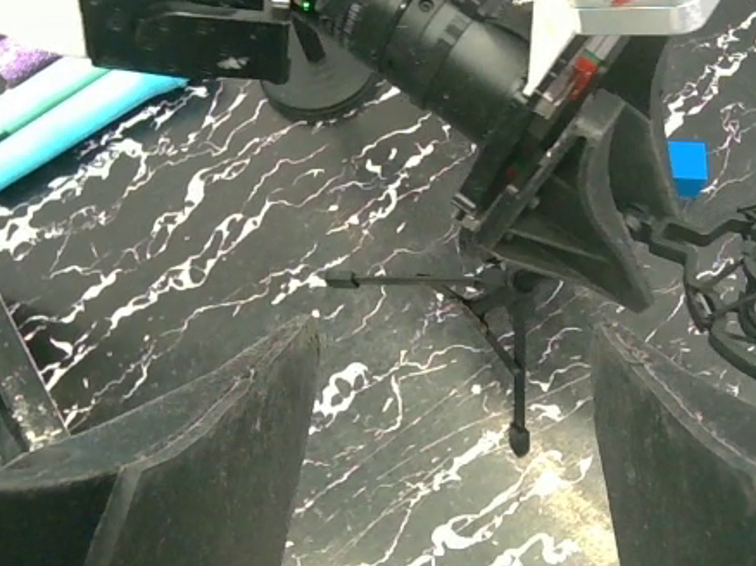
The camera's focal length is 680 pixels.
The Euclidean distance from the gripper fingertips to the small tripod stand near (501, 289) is 36.7 cm.
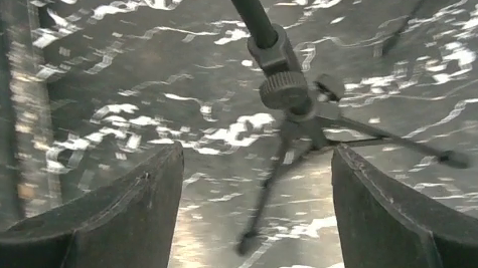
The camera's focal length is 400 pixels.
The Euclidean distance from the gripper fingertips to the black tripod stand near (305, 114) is 9.6 cm.
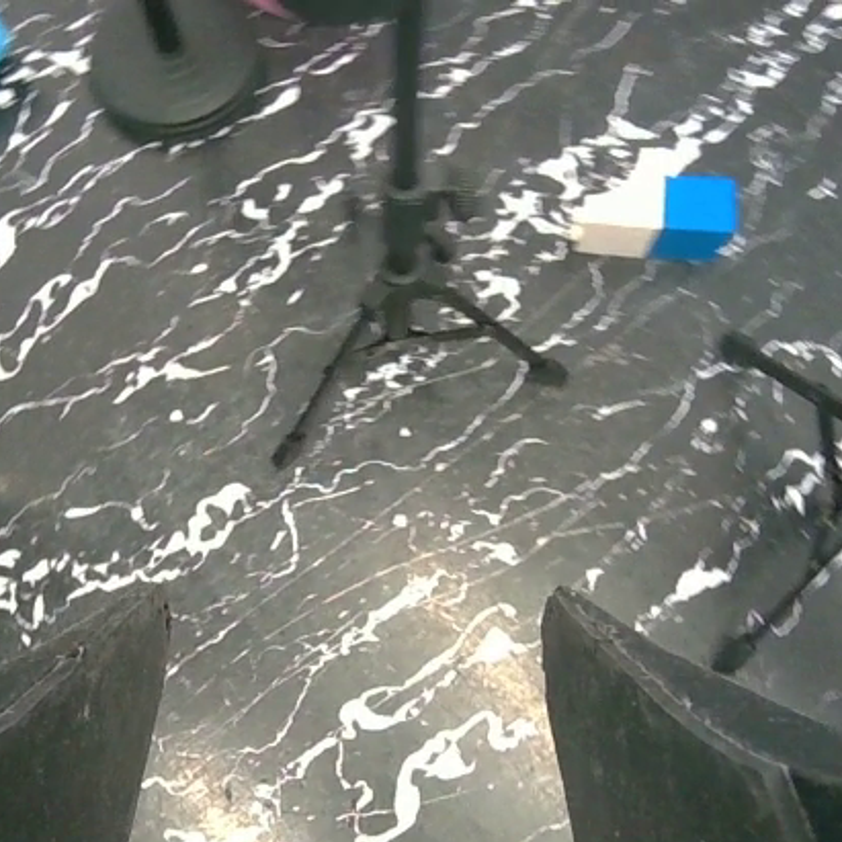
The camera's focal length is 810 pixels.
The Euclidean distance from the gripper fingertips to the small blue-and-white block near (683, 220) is 36.5 cm.
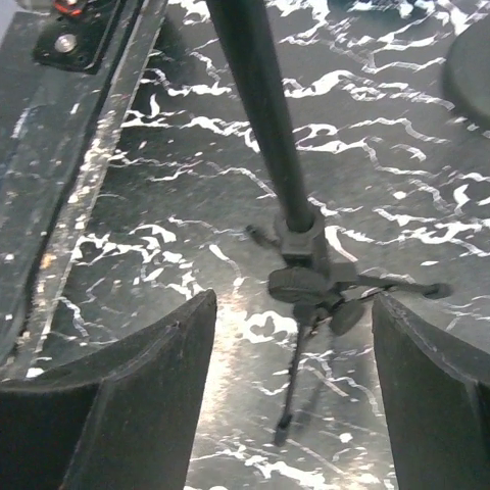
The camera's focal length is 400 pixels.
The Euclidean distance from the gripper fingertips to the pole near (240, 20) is 9.9 cm.
